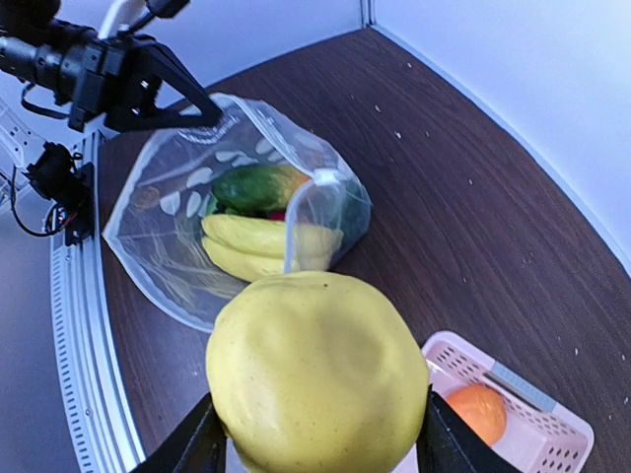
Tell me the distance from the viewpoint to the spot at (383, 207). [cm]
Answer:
45.1
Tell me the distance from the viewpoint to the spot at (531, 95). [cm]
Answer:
42.8
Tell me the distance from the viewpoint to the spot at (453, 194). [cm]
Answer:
44.7
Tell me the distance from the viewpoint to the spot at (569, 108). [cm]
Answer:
37.3
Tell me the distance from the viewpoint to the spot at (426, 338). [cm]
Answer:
36.0
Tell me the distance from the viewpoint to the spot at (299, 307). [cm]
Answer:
8.5
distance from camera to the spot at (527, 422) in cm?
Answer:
28.2
